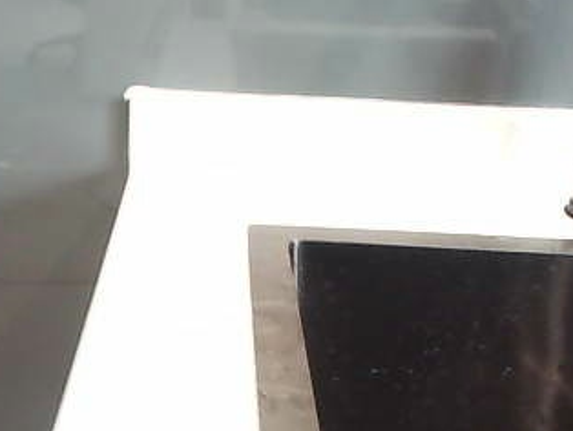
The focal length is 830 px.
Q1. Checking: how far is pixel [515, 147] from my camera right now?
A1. about 25.1 in

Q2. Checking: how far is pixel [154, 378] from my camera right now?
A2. about 14.2 in

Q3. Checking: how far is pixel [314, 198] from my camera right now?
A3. about 23.1 in

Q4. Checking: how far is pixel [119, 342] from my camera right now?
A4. about 15.3 in

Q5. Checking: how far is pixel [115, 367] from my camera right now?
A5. about 14.4 in

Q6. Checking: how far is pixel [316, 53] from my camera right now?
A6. about 24.6 in

